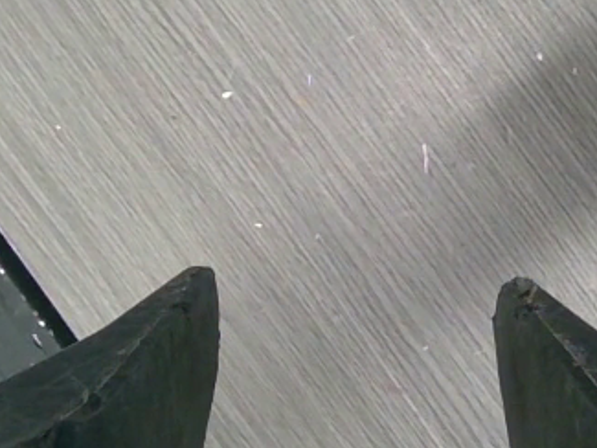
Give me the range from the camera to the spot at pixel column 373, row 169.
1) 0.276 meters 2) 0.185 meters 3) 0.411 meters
1
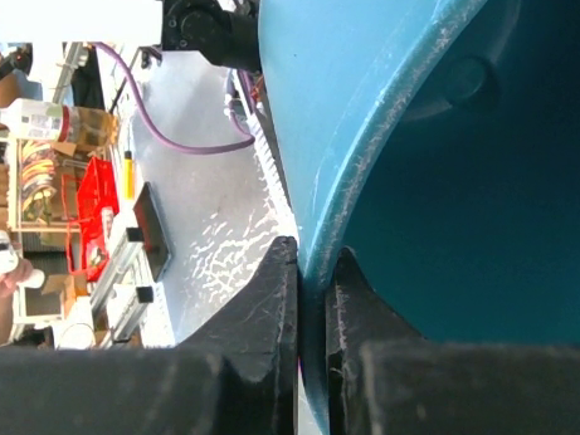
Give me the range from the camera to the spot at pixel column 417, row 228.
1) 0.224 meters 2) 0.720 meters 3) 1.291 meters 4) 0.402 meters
1
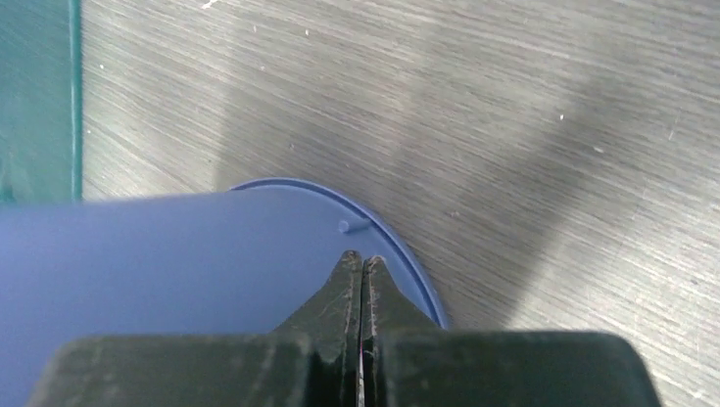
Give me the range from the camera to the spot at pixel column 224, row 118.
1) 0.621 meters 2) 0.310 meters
2
